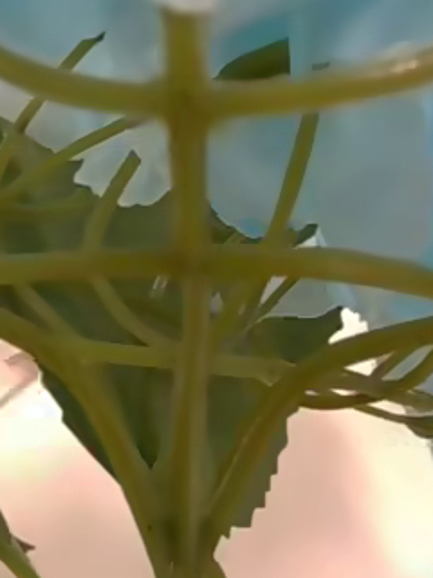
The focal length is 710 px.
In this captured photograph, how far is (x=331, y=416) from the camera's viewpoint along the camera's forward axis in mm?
488

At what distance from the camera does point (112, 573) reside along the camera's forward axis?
0.413 meters

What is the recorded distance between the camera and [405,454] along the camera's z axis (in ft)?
1.501

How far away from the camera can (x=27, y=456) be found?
0.492 meters

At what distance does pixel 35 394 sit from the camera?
1.770 ft

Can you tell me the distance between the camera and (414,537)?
0.409m

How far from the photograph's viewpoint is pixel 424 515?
0.419 metres

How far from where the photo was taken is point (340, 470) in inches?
17.80

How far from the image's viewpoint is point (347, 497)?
0.436m
